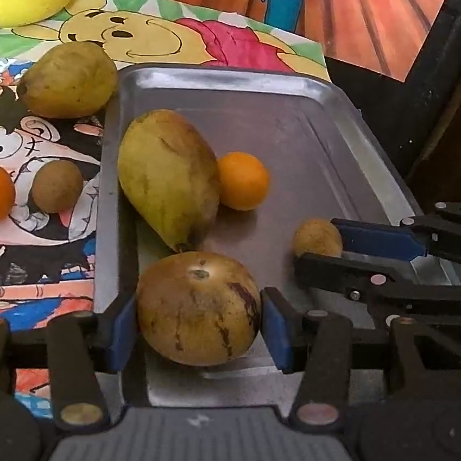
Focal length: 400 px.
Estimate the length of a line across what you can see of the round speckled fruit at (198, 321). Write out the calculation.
Actual size ≈ 4.3 cm
Opposite edges: (198, 251), (198, 366)
Apparent size = 366 − 251 = 115 px
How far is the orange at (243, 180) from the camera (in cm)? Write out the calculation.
Actual size ≈ 3.3 cm
Opposite edges: (242, 152), (246, 210)
Apparent size = √((246 − 242)² + (210 − 152)²) = 58 px
Distance from the camera = focal length × actual size ÷ apparent size = 400 × 3.3 ÷ 58 = 22.8 cm
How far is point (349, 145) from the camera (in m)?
0.30
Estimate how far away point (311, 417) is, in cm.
5.7
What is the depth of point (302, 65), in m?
0.46
